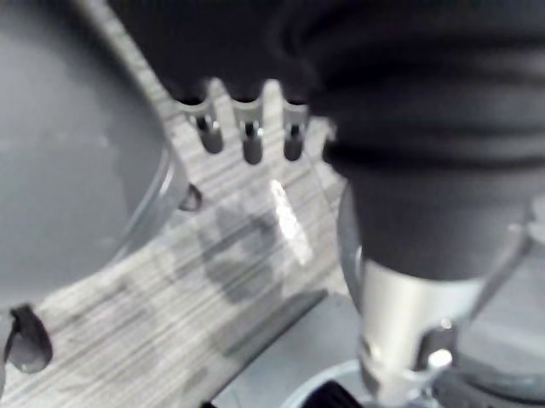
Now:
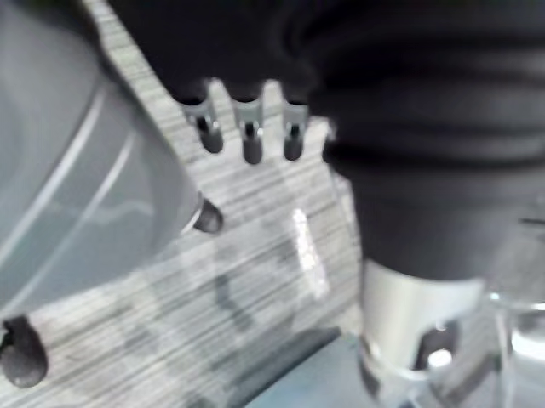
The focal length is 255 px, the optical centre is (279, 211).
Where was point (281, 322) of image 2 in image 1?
[271, 289]
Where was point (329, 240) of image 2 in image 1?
[308, 208]
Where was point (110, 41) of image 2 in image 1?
hidden
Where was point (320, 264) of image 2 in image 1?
[302, 231]
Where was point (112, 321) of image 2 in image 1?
[108, 303]
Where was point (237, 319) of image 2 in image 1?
[228, 290]
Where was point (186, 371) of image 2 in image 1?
[187, 342]
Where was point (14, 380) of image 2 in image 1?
[20, 367]
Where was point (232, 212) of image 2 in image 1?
[211, 190]
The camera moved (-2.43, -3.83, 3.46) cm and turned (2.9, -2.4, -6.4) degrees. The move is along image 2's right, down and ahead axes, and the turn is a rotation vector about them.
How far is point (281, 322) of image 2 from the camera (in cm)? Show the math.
Match in image 1: (271, 289)
Lens distortion: small
With the camera's turn undone = (271, 289) rotated by (-2.9, 2.4, 6.4) degrees = (272, 302)
Parallax in y = 302 - 322 = -20 px
Pixels from centre = 302 - 211 = 91 px
Depth = (focal length * move down - pixels from centre * move ahead) / parallax = (255 * (-3.83) - 91 * 3.46) / (-20) = (-976.65 - 314.86) / (-20) = -1291.51 / (-20) = 64.6 cm
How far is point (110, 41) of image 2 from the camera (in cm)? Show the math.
Match in image 1: hidden, so can't triangulate
Depth ~ 48.8 cm
